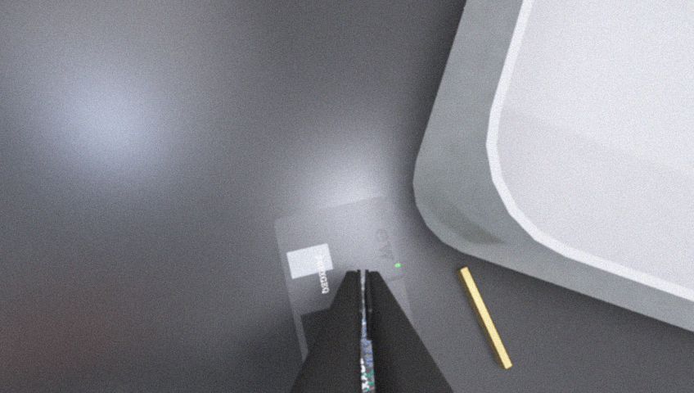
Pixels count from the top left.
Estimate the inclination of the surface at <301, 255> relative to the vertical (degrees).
90
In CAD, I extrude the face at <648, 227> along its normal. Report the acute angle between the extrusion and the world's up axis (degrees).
0
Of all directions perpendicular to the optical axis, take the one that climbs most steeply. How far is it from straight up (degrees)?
81
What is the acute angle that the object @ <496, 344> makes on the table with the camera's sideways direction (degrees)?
66
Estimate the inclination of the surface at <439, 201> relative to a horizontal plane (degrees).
90
